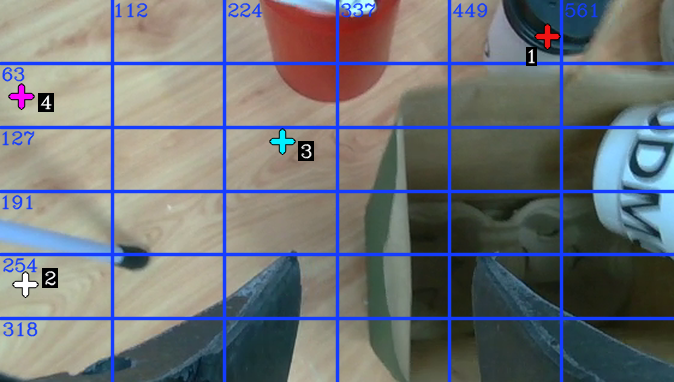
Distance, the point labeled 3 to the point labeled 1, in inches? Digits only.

9.2

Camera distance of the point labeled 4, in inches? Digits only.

18.6

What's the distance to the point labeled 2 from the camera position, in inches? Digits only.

17.4

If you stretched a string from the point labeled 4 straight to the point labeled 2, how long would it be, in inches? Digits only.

6.3

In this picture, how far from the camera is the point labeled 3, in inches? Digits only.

18.3

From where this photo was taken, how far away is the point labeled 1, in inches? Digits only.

14.4

